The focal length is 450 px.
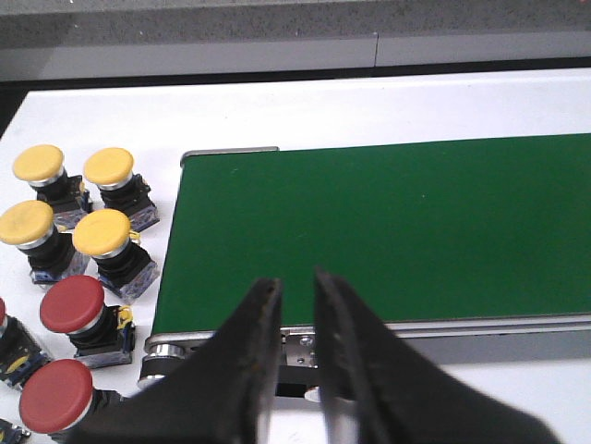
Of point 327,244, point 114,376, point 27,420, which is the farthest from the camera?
point 114,376

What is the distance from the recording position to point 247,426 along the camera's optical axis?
67 mm

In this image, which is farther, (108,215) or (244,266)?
(108,215)

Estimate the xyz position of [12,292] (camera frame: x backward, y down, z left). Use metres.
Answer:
(-0.372, 0.074, 0.231)

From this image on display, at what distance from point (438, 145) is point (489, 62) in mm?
235

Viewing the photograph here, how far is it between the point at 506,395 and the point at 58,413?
0.893ft

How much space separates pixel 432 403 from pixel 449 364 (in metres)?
0.282

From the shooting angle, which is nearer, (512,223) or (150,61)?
(512,223)

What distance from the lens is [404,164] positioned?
0.348 metres

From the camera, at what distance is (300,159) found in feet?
1.170

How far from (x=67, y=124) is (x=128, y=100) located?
2.76 inches

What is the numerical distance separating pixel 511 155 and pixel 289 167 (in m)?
0.169

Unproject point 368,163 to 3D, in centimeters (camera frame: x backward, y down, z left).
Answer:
(-35.0, -3.0, -5.6)

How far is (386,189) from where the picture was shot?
1.092 ft

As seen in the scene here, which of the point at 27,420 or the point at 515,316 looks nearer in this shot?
the point at 27,420

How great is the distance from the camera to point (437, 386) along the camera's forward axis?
0.226ft

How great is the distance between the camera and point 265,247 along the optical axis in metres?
0.306

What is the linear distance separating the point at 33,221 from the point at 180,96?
0.248m

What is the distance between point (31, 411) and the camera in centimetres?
24.0

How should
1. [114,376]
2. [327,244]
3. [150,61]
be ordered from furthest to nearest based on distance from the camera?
[150,61] → [114,376] → [327,244]

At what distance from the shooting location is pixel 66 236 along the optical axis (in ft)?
1.184

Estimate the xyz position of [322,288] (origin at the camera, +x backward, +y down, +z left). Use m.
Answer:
(-0.108, 0.021, -0.006)

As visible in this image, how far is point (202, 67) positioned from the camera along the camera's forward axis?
532 mm
